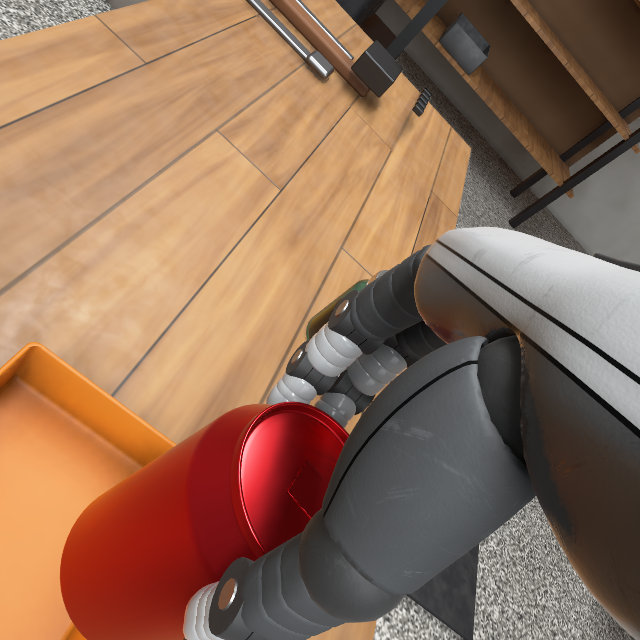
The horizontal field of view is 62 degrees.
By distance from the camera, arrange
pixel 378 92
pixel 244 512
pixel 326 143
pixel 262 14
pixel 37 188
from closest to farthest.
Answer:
1. pixel 244 512
2. pixel 37 188
3. pixel 326 143
4. pixel 262 14
5. pixel 378 92

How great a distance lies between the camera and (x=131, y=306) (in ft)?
1.778

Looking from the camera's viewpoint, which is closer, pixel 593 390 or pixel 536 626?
pixel 593 390

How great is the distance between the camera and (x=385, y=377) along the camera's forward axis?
18.8 cm

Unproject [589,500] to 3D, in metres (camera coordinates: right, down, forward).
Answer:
(0.032, 0.022, 0.063)

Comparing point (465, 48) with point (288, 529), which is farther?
point (465, 48)

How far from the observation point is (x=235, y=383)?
1.898 ft

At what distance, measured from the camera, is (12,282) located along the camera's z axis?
474 millimetres

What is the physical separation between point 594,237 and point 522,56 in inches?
82.45

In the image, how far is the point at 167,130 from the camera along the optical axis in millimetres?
717

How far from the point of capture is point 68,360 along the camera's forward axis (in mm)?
472

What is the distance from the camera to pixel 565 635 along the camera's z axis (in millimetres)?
2112

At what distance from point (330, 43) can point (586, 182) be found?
4.585 metres

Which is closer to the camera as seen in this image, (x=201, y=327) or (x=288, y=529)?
(x=288, y=529)

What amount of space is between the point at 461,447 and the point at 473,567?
2118 mm

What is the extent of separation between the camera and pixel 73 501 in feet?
1.362

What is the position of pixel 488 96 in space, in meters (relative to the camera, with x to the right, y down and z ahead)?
(1.203, -1.596, 3.777)

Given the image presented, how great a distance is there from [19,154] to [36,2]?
6.173 ft

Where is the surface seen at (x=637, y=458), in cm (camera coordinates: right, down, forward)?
(3.4, 1.5, 5.7)

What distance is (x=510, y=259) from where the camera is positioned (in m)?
0.099

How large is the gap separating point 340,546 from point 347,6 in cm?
289.4

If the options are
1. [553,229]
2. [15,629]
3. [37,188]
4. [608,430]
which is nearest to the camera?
[608,430]

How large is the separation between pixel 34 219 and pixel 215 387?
24.4cm
